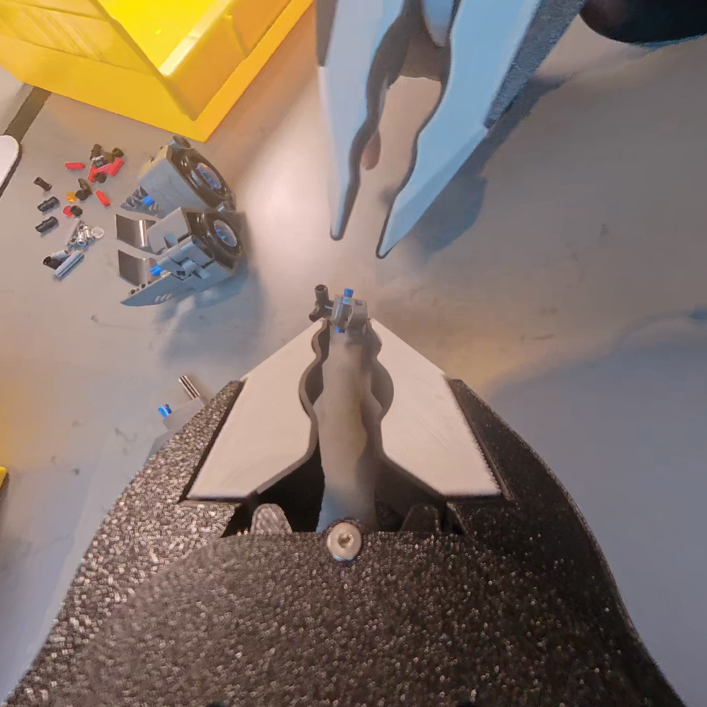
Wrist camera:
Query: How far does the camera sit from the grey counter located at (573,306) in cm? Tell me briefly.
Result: Roughly 15.0 cm from the viewpoint.
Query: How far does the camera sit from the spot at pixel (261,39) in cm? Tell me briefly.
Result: Roughly 22.9 cm from the viewpoint.
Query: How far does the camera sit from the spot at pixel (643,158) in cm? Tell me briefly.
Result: Roughly 16.6 cm from the viewpoint.
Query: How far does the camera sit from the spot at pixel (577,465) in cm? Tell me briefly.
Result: Roughly 13.1 cm from the viewpoint.
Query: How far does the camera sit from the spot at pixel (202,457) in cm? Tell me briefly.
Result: Roughly 7.1 cm from the viewpoint.
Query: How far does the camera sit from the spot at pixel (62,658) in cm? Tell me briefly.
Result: Roughly 4.3 cm from the viewpoint.
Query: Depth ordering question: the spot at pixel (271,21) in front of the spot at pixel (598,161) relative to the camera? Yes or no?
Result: No.
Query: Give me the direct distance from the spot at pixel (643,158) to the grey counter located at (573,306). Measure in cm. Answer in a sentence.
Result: It's about 10.0 cm.
